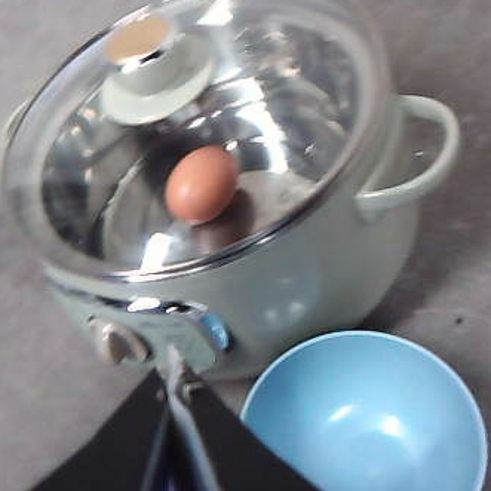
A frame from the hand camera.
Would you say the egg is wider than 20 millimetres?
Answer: Yep
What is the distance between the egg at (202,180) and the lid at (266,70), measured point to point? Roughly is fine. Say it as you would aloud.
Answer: Ninety millimetres
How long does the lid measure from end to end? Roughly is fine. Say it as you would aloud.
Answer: Two hundred thirty-one millimetres
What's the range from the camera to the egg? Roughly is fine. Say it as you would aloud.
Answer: Four hundred thirty-two millimetres
